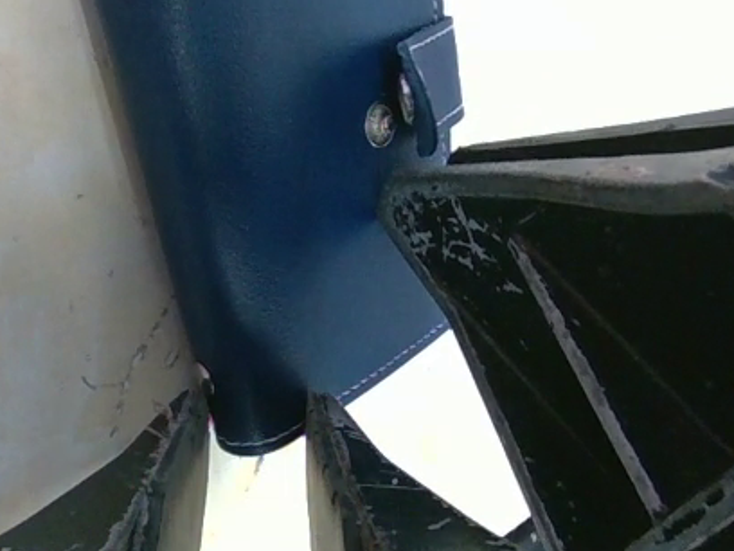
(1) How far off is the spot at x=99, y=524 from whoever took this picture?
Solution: Its depth is about 8.4cm.
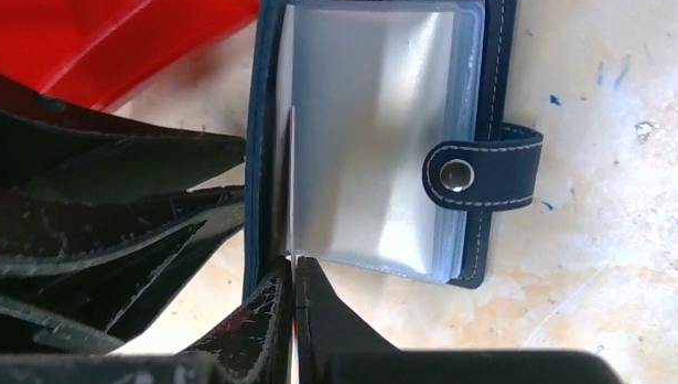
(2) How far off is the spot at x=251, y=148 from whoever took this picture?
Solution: Its depth is about 14.6cm.
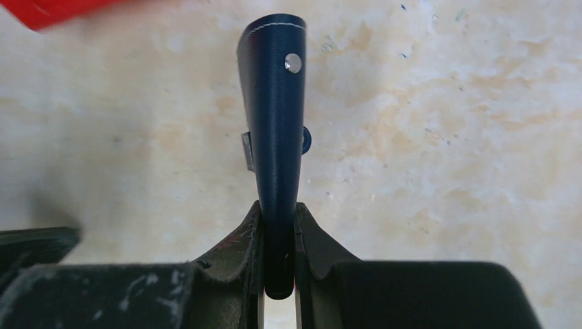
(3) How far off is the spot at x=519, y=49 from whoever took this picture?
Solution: Its depth is about 22.9cm.
